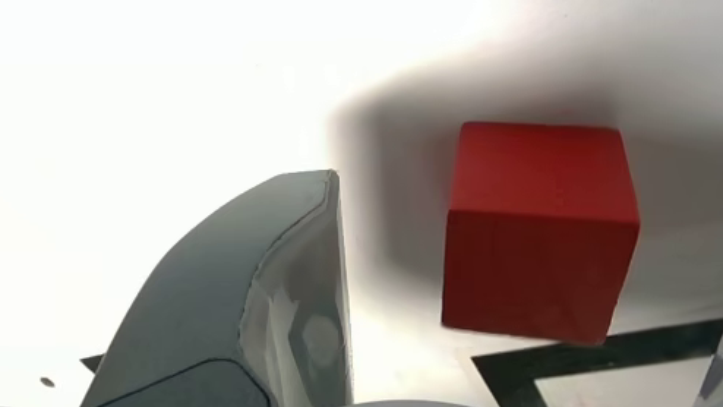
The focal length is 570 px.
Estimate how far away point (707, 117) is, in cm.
13.8
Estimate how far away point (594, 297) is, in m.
0.131
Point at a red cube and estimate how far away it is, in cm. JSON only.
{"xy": [543, 217], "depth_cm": 12.2}
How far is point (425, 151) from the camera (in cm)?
16.3
